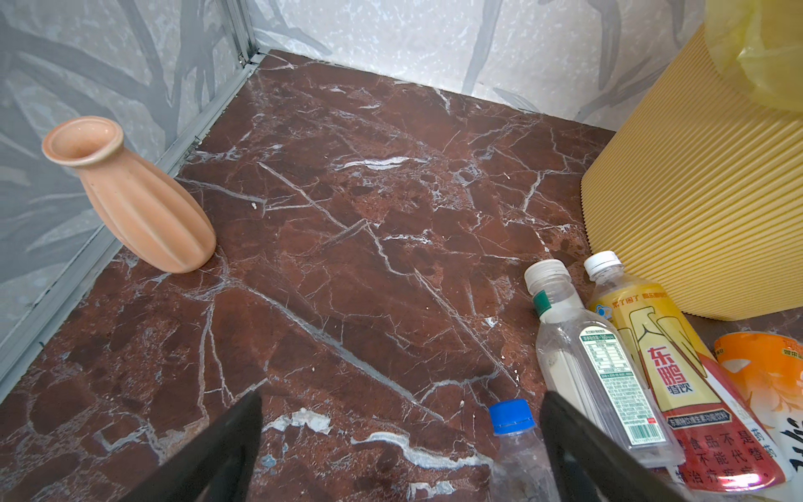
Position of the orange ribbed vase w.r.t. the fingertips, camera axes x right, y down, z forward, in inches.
[-7.1, -3.2, 4.0]
